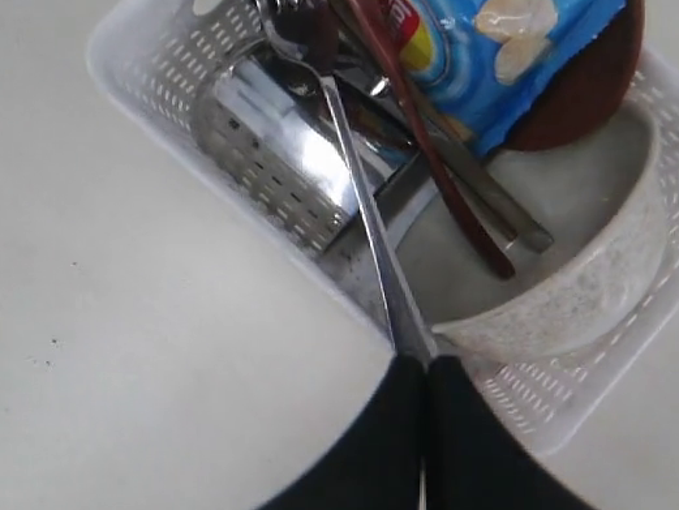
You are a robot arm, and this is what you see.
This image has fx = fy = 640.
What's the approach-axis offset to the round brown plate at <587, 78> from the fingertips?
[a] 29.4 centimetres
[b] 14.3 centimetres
[b] 14.3 centimetres

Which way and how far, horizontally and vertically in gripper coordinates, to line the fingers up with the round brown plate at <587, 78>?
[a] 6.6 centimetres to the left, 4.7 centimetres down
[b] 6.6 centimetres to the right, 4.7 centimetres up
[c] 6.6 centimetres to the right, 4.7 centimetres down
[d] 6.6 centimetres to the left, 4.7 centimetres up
[b] 6.6 centimetres to the right, 4.7 centimetres up

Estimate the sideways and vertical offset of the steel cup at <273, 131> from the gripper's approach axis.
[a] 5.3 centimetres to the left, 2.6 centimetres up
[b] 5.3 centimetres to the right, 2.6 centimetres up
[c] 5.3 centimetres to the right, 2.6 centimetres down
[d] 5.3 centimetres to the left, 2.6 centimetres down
[a] 5.3 centimetres to the left, 2.6 centimetres up

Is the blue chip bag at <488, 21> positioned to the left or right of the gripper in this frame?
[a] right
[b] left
[a] right

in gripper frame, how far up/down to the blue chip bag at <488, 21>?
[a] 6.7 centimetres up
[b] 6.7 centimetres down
[a] 6.7 centimetres up

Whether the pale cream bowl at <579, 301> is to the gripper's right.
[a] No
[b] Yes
[b] Yes

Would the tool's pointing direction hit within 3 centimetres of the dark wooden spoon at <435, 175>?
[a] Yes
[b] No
[a] Yes

